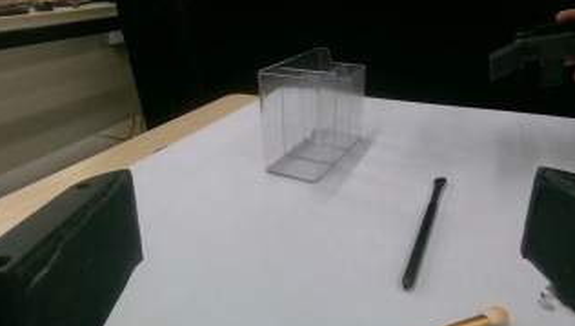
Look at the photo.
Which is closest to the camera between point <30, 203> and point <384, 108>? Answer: Of the two, point <30, 203> and point <384, 108>, the one nearest the camera is point <30, 203>.
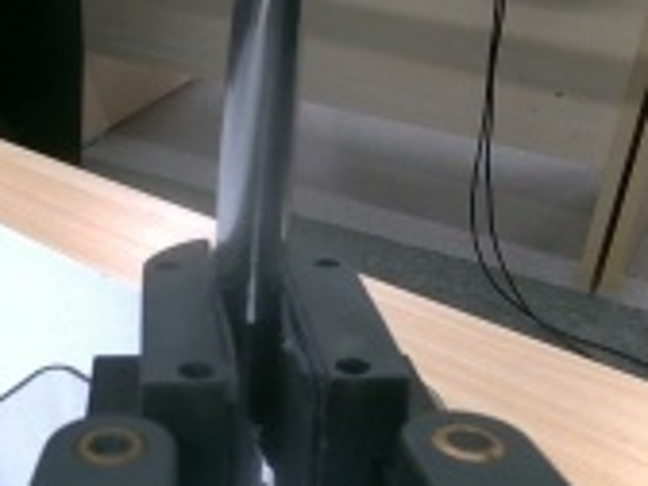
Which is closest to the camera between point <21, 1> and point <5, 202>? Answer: Of the two, point <21, 1> and point <5, 202>, the one nearest the camera is point <5, 202>.
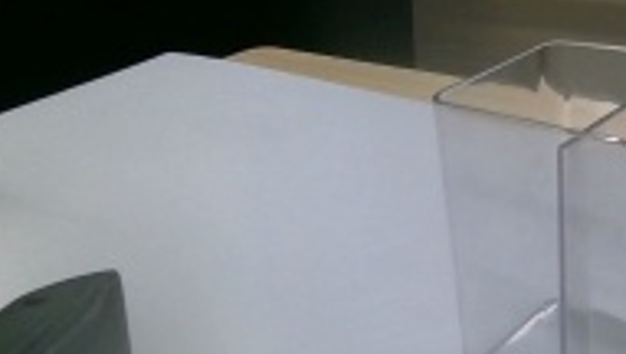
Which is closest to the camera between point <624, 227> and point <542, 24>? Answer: Of the two, point <624, 227> and point <542, 24>, the one nearest the camera is point <624, 227>.
